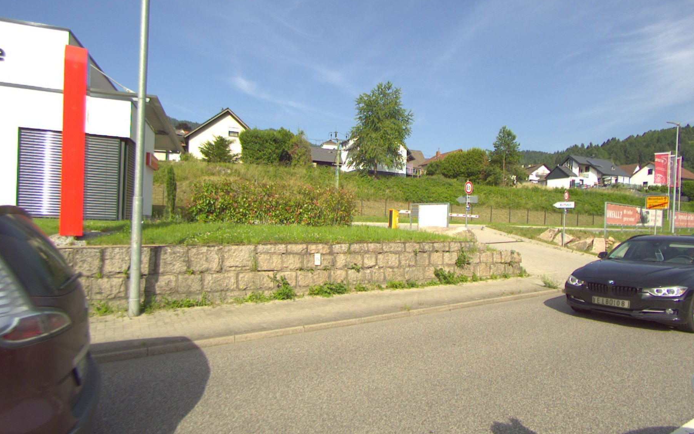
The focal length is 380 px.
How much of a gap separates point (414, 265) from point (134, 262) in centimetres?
744

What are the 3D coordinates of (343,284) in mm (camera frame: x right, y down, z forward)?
(-77, 1311, 7651)

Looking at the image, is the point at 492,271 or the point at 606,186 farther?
the point at 606,186

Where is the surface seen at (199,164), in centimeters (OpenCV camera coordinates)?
(-1722, -591, 4419)

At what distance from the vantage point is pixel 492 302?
24.7ft

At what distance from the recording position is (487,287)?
8532 mm

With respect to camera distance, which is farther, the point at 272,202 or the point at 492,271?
the point at 272,202

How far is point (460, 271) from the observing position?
379 inches

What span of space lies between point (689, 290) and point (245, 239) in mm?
7278

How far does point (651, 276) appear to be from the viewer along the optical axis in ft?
19.9

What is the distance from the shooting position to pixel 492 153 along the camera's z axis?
6863 cm

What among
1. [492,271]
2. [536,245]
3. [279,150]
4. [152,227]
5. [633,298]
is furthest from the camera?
[279,150]

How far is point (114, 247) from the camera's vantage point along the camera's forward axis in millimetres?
1814

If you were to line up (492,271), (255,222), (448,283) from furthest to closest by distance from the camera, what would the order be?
(492,271)
(255,222)
(448,283)

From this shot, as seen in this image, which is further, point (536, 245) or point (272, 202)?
point (536, 245)

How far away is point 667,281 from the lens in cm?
597

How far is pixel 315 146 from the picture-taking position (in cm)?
7015

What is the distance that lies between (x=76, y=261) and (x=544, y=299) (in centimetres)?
828

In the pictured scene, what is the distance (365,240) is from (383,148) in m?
46.8

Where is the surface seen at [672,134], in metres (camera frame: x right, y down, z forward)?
(18.79, -4.57, 22.29)

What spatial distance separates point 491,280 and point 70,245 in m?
9.19

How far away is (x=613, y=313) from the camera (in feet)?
21.8

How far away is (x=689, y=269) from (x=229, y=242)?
294 inches
